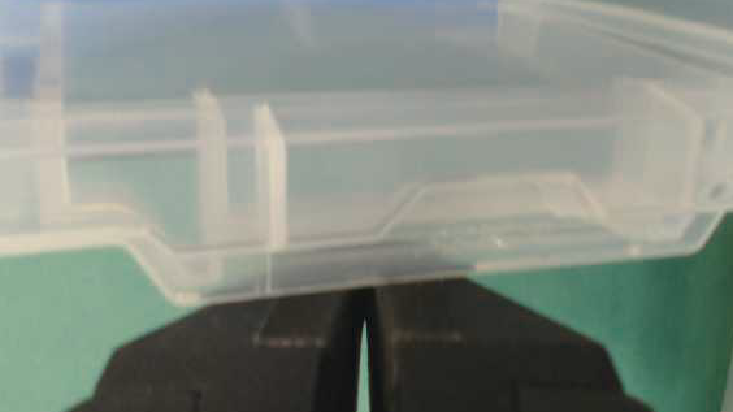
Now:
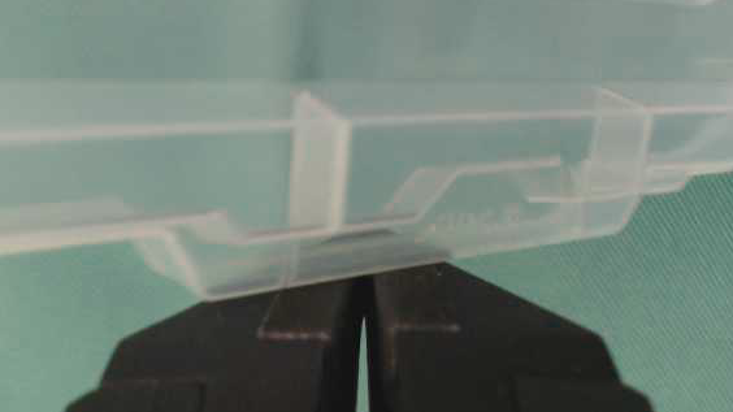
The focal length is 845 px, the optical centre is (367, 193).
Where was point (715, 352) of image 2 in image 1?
out of view
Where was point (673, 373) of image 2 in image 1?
out of view
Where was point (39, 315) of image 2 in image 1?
out of view
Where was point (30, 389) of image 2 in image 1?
out of view
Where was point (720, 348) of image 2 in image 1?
out of view
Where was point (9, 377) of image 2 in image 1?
out of view
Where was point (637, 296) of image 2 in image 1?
out of view
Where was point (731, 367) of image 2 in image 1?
out of view
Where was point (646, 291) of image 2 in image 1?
out of view
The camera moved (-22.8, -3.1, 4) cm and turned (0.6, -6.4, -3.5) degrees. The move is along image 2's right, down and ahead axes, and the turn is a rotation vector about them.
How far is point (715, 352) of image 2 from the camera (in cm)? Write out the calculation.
Match in image 1: out of view, so can't triangulate
Estimated depth ≈ 24.5 cm
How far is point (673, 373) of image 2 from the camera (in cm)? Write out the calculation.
Match in image 1: out of view, so can't triangulate
Estimated depth ≈ 24.5 cm
